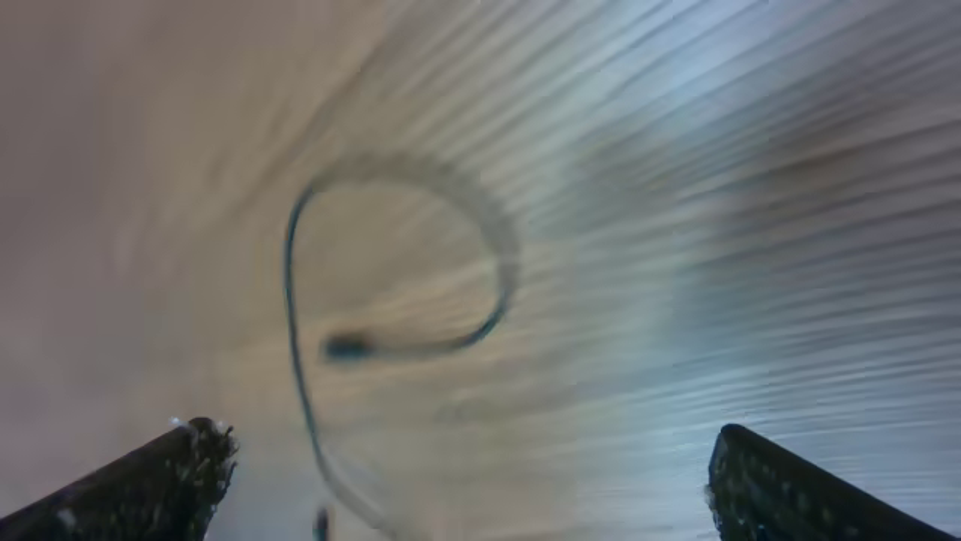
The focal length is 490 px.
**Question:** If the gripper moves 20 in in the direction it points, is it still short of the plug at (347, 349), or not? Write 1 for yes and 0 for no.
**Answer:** 0

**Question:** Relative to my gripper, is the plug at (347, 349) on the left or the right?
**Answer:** left

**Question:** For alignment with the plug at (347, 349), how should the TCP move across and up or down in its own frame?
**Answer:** left: 3.3 in; down: 4.3 in

